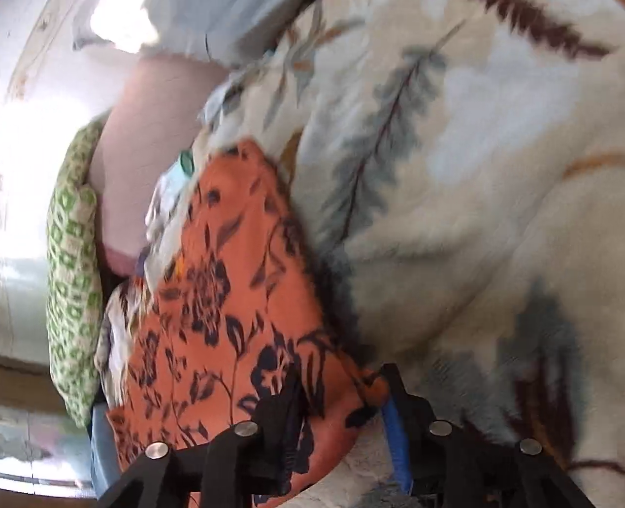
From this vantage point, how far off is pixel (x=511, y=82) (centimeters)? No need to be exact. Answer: 11 cm
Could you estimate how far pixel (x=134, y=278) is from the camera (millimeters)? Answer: 526 mm
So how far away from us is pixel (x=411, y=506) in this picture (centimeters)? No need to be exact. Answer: 9 cm
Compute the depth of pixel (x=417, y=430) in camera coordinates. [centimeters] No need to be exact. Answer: 7 cm
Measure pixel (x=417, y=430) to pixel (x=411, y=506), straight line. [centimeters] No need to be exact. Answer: 7 cm
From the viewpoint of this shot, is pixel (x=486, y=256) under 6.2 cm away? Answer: Nope
